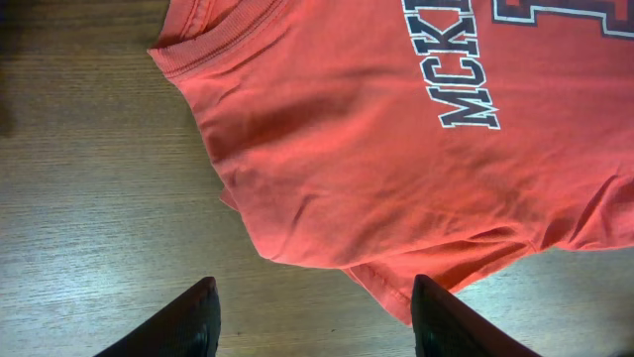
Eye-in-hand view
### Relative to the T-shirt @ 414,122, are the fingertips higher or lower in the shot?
Lower

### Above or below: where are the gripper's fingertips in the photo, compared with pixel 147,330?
Above

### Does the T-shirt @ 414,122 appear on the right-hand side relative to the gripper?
Yep

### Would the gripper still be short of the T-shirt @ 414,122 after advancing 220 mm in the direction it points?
Nope

